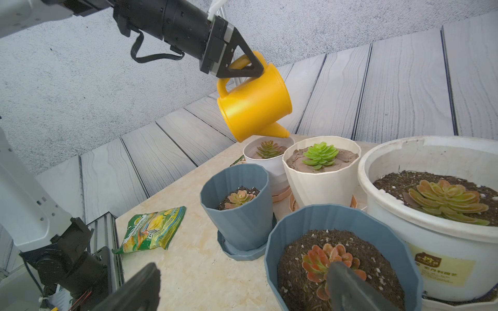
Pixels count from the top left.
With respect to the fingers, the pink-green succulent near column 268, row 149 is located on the right.
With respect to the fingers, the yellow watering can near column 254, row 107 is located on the right.
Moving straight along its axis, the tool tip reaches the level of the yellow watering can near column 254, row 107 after 25.7 centimeters.
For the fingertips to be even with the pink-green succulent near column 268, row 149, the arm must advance 33.3 centimeters.
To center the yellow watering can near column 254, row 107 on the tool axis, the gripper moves 1.3 centimeters to the right and 3.5 centimeters up.
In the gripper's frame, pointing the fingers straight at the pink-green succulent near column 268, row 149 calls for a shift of 5.2 centimeters to the right and 6.8 centimeters down.
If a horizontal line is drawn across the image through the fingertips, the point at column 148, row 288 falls below it.
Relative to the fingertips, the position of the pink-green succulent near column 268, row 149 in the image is higher.
